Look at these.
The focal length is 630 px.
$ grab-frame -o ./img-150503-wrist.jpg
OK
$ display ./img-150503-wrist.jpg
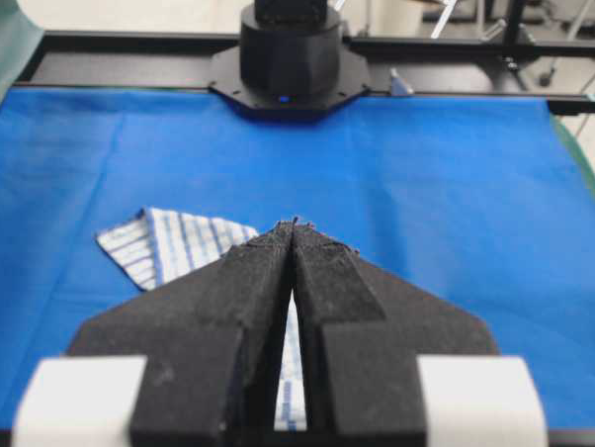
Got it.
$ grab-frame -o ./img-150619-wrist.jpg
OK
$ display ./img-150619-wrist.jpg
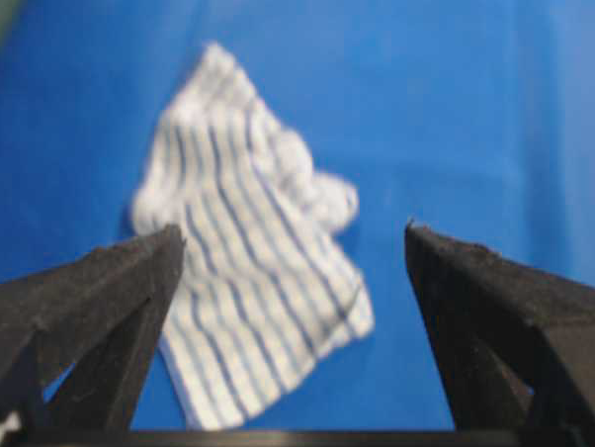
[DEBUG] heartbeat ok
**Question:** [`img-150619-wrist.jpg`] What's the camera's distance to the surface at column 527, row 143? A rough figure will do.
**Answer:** 47 centimeters

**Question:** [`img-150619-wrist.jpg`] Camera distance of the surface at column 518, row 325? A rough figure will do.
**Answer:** 10 centimeters

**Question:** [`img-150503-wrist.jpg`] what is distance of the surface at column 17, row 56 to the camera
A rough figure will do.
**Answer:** 81 centimeters

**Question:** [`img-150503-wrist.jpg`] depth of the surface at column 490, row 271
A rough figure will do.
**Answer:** 12 centimeters

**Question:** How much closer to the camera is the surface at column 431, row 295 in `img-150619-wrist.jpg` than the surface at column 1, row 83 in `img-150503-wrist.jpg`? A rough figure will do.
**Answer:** 62 centimeters

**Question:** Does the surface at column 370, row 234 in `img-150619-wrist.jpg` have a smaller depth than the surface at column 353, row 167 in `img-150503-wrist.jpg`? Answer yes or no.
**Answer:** yes

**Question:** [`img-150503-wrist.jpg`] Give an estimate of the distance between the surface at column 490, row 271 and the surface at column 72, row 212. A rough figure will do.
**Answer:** 57 centimeters

